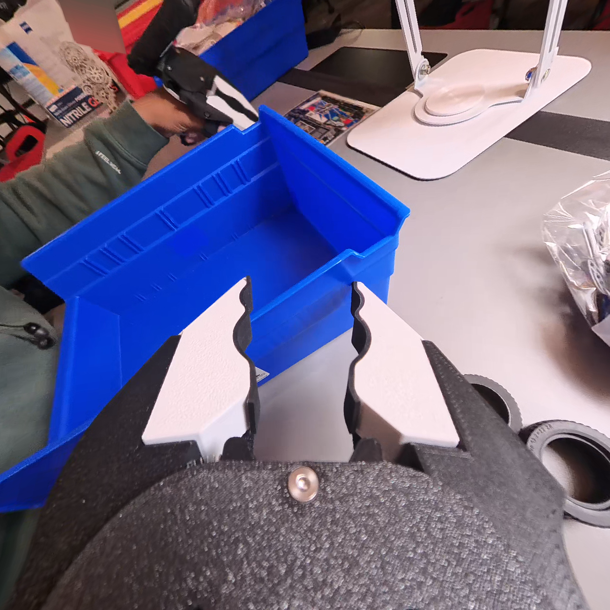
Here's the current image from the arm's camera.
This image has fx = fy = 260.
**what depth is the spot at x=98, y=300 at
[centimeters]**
Close to 29.6 centimeters.

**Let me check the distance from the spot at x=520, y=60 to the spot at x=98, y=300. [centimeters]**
Straight line: 57.5 centimeters.

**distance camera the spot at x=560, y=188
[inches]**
It's about 8.5 inches away.

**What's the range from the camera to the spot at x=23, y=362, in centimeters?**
28.7 centimeters.

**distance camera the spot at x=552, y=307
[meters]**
It's roughly 0.176 meters from the lens.

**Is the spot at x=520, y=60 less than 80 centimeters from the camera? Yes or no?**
yes

